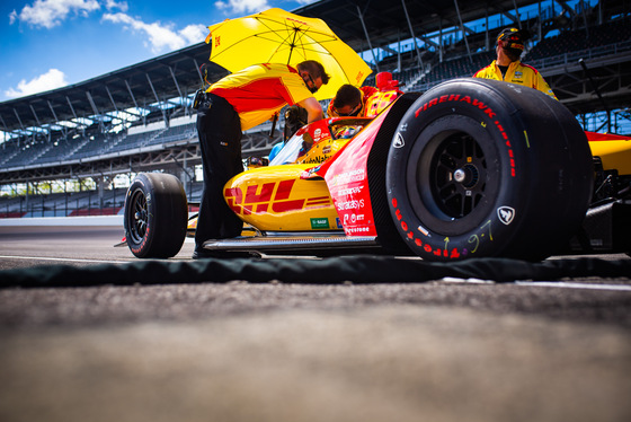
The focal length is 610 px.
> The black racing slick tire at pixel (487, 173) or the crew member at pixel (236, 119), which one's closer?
I'd say the black racing slick tire.
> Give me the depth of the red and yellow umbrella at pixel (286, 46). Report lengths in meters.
Roughly 4.928 m.
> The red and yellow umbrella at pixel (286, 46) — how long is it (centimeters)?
Estimated 133.4 cm.
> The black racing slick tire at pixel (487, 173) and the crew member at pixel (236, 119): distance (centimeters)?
Around 196.5 cm, point to point.
